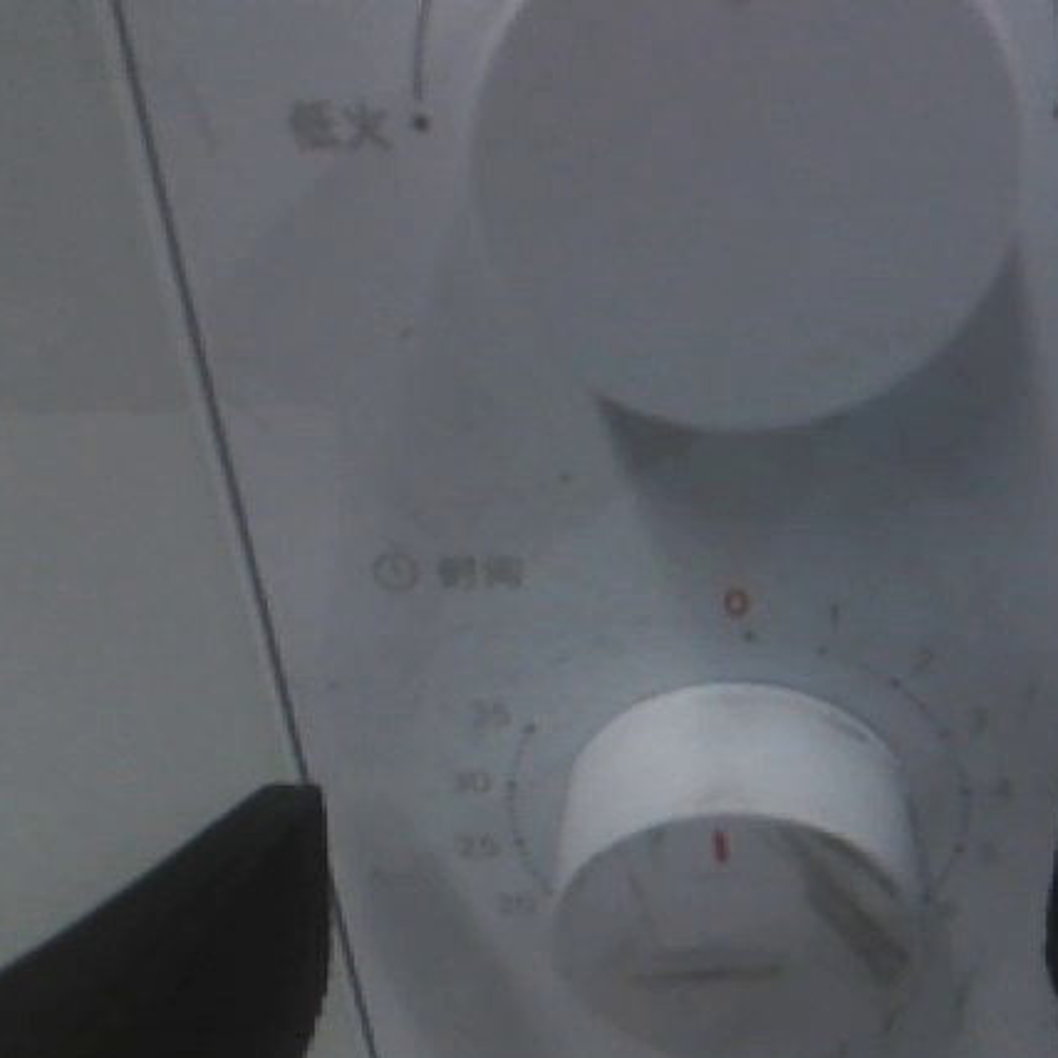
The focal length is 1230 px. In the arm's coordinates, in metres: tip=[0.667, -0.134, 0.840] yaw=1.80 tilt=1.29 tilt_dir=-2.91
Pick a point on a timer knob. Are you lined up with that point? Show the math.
Timer knob: pixel (729, 868)
Going straight down, the gripper lands at: (692, 866)
Offset right in the image: about 0.003 m
Offset up in the image: about -0.004 m
Image right, in the arm's axes = (cos(yaw), sin(yaw)) = (cos(1.80), sin(1.80)) = (-0.227, 0.974)
Image up, in the arm's axes = (-sin(yaw), cos(yaw)) = (-0.974, -0.227)
Move = offset right * image right + offset up * image up = 0.003 * (-0.227, 0.974) + (-0.004) * (-0.974, -0.227) = (0.003, 0.004) m
Goal = tip + move = (0.667, -0.134) + (0.003, 0.004) = (0.670, -0.130) m
Distance to move = sqrt(0.003^2 + 0.004^2) = 0.005 m
Lined up (within 0.02 m)? 0.005 < 0.02, so yes
